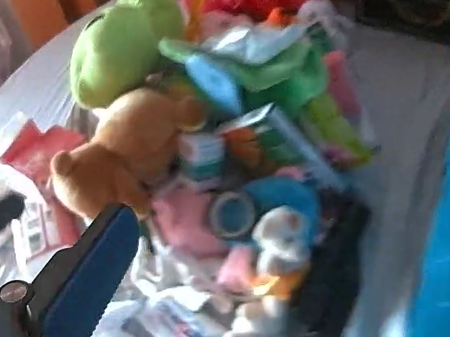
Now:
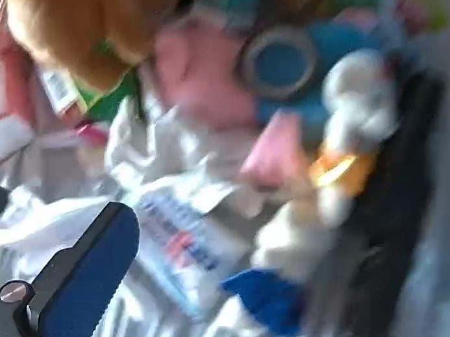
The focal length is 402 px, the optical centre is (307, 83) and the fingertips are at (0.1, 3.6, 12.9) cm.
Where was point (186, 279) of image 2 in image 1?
out of view
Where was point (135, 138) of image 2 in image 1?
[149, 264]
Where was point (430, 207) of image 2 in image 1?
[356, 301]
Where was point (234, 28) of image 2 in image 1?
[206, 188]
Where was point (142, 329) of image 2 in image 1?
out of view
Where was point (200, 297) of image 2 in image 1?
out of view
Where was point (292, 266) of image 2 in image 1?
out of view
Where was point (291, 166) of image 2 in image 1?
[246, 281]
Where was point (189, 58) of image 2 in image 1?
[175, 213]
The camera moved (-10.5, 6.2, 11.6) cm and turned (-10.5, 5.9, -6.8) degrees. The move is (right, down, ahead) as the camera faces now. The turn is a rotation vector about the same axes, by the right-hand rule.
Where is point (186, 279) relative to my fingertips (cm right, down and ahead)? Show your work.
In image 1: out of view, so can't triangulate
Depth ≈ 25.3 cm
Right of the camera ≈ -8.6 cm
Down from the camera ≈ 14.1 cm
Offset = (right, down, depth) - fingertips = (-8.6, 14.1, 25.3) - (0.1, 3.6, 12.9) = (-8.7, 10.5, 12.4) cm
Is that point where the fingertips would close? no
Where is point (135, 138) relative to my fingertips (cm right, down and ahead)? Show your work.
In image 1: (149, 264)
Lens distortion: too large to triangulate
Depth ≈ 27.9 cm
Right of the camera ≈ -12.8 cm
Down from the camera ≈ 4.1 cm
Offset = (right, down, depth) - fingertips = (-12.8, 4.1, 27.9) - (0.1, 3.6, 12.9) = (-12.9, 0.5, 15.0) cm
Is that point where the fingertips would close? no
